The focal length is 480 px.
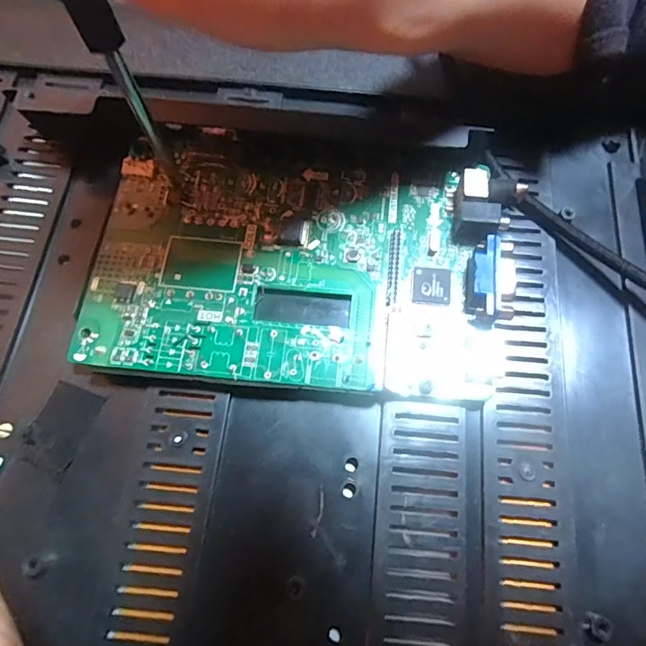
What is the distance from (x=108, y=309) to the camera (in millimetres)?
176

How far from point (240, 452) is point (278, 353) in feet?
0.118

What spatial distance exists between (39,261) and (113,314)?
0.151ft

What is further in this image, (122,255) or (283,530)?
(122,255)

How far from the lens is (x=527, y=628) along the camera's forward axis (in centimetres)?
14.4

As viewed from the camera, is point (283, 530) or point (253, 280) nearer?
point (283, 530)

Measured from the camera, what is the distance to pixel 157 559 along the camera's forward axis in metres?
0.154

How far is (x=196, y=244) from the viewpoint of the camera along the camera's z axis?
184 millimetres

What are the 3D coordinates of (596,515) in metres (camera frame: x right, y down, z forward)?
(0.090, 0.063, 0.154)

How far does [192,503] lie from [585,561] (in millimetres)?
127

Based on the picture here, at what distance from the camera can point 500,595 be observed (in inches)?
5.82

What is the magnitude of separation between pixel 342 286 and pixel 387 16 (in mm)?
85

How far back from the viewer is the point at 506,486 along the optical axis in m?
0.158

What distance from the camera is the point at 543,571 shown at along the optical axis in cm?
14.9

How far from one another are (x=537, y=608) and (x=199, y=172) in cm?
19.4

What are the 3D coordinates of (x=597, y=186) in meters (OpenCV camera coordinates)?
(0.117, -0.058, 0.197)

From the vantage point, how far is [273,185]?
0.192 metres

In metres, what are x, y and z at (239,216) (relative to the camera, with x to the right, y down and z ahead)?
(-0.032, -0.041, 0.187)

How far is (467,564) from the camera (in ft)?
0.498
